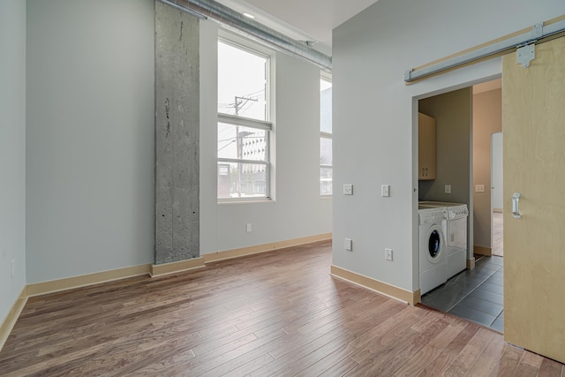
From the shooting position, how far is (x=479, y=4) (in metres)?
2.16

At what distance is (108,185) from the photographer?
3240 millimetres

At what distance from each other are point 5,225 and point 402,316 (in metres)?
3.47

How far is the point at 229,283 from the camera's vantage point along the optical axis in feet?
10.4

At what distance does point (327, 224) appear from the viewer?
5637mm

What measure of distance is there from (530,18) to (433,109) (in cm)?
230

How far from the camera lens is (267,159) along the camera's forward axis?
4816mm

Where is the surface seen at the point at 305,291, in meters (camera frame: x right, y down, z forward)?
(0.25, 1.16, 2.94)

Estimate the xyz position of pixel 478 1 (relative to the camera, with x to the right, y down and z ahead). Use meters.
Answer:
(1.63, -1.56, 2.17)

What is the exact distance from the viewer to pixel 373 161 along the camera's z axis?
293cm

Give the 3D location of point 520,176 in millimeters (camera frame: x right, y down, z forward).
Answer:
(1725, -90, 1890)

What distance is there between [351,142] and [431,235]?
139 cm

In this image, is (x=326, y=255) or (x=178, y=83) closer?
(x=178, y=83)

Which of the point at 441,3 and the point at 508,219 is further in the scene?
the point at 441,3

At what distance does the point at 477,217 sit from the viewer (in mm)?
4430

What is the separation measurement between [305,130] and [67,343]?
4.49 m

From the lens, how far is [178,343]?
1976mm

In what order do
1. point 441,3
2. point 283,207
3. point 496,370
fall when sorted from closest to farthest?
1. point 496,370
2. point 441,3
3. point 283,207

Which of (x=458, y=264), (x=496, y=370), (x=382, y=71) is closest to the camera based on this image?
(x=496, y=370)

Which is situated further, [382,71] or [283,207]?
[283,207]

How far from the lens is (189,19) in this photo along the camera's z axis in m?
3.66

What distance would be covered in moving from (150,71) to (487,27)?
3.71 meters

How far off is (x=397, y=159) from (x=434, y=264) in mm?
1311
